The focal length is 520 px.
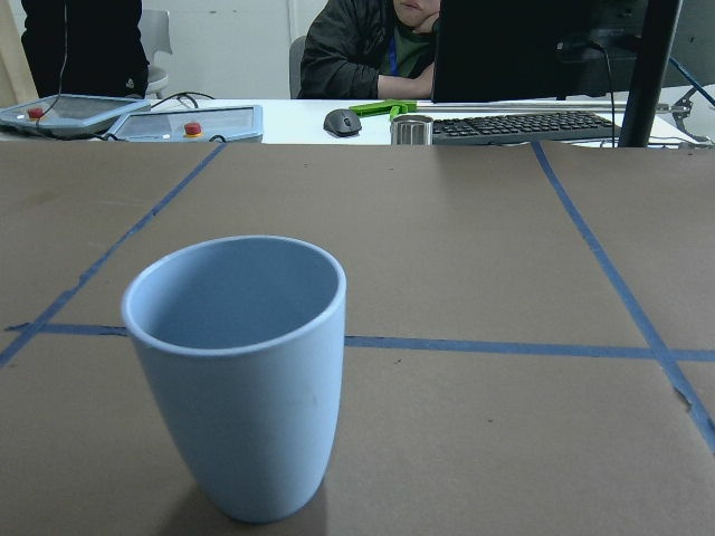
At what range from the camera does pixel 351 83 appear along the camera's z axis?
1.294 m

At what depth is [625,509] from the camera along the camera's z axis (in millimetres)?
226

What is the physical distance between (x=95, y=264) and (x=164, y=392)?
0.291 meters

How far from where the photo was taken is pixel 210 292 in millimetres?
223

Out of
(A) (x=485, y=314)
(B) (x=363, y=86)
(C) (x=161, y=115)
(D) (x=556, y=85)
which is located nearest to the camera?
(A) (x=485, y=314)

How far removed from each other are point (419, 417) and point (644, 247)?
0.274m

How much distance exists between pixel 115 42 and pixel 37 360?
157.8cm

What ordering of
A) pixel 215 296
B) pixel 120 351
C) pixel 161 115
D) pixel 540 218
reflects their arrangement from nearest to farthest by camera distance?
1. pixel 215 296
2. pixel 120 351
3. pixel 540 218
4. pixel 161 115

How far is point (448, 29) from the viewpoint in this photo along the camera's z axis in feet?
2.166

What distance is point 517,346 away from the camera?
322 mm

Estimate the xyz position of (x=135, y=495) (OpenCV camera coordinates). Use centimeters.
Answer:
(-10.2, 10.5, 23.6)

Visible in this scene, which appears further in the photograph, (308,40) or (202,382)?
(308,40)

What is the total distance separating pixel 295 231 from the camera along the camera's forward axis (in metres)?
0.463

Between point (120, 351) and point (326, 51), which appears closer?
point (120, 351)

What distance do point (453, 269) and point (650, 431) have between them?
0.588 feet

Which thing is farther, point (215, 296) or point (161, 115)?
point (161, 115)

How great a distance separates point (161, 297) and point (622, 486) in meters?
0.220

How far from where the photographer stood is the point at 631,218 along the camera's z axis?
477 mm

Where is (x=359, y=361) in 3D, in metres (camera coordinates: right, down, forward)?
(0.000, 0.057, 0.312)

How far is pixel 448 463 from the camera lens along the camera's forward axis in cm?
24.8

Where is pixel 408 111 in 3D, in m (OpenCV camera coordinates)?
(0.113, -0.354, 1.178)

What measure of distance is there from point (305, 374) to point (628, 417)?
0.191m

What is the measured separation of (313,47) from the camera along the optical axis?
1.317 m
